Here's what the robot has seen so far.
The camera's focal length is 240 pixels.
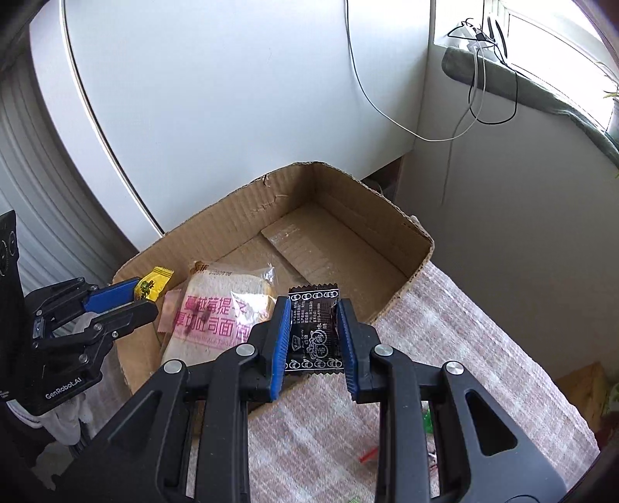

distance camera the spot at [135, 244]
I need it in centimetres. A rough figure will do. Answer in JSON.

{"result_cm": 24}

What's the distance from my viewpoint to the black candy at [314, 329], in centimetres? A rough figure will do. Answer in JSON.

{"result_cm": 11}

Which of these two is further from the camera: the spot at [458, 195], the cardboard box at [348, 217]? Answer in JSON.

{"result": "spot at [458, 195]"}

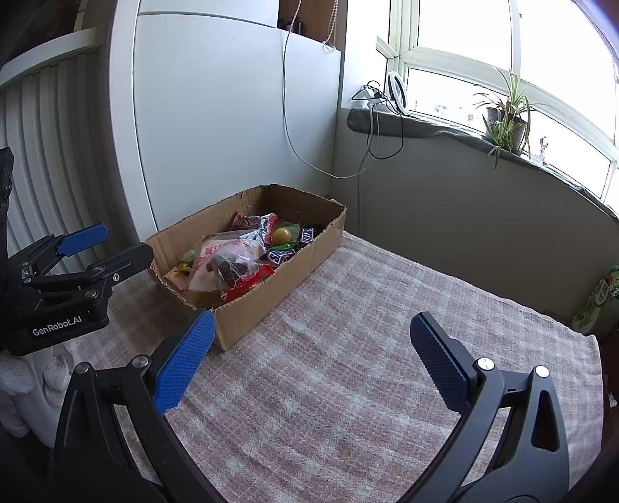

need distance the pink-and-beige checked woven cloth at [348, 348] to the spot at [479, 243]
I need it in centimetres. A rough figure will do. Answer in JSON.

{"result_cm": 63}

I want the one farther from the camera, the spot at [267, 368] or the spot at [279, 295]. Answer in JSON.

{"result": "spot at [279, 295]"}

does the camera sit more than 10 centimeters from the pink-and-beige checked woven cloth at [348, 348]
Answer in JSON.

{"result": true}

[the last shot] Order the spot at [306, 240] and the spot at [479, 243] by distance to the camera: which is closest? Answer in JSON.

{"result": "spot at [306, 240]"}

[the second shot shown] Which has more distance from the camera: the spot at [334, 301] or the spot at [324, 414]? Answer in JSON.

{"result": "spot at [334, 301]"}

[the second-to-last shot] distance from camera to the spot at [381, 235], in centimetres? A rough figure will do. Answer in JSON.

{"result_cm": 23}

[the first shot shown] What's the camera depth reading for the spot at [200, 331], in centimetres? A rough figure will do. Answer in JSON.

{"result_cm": 16}

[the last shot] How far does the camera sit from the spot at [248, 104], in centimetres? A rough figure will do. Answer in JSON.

{"result_cm": 41}

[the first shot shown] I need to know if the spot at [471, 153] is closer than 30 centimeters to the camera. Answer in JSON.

{"result": false}

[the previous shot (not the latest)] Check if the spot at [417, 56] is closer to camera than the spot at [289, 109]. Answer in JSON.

{"result": false}

